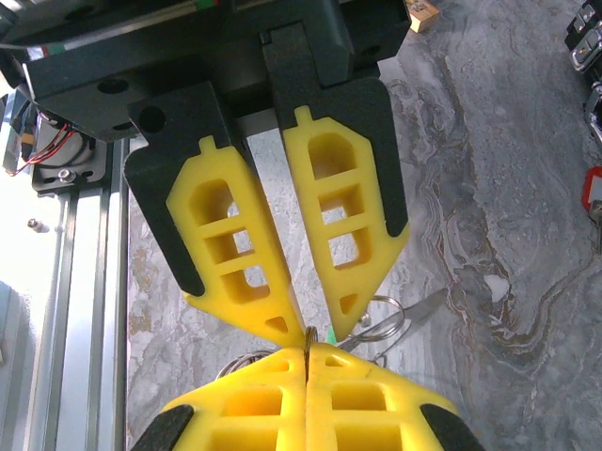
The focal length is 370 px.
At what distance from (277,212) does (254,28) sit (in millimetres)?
244

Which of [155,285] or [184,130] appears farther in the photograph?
[155,285]

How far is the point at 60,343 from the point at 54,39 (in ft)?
0.908

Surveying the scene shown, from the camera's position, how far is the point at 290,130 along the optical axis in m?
0.085

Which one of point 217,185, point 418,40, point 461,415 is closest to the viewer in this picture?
point 217,185

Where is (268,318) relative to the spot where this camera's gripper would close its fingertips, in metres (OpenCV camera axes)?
(-0.010, -0.010, 0.006)

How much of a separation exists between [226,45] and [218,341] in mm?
240

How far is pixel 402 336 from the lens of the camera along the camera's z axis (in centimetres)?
27.5

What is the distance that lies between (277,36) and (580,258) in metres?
0.320

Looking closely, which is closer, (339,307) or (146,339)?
(339,307)

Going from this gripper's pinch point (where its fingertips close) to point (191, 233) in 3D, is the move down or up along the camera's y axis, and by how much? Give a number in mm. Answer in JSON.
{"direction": "up", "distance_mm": 34}

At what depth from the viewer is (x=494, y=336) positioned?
27.2 centimetres

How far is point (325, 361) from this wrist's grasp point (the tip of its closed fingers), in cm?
1.3

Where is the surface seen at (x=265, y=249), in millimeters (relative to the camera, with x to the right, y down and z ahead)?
(-9, 6, 93)

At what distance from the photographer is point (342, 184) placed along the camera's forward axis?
0.295 ft

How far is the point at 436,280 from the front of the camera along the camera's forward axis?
291 mm

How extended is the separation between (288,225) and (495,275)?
0.565ft

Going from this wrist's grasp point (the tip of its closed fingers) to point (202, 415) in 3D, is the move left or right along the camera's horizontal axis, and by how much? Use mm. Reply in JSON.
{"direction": "left", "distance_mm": 18}

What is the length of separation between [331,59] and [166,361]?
10.27 inches

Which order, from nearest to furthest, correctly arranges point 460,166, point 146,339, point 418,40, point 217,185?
point 217,185, point 146,339, point 460,166, point 418,40

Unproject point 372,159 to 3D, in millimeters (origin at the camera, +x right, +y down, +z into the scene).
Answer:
(17, -16, 89)

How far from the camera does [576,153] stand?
33.4 cm

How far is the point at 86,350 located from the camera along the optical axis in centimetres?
28.0

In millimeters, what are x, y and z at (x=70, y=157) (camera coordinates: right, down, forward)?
(-221, -65, 346)

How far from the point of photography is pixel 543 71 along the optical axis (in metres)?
0.375

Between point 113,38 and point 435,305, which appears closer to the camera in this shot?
point 113,38

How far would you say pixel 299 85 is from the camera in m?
0.083
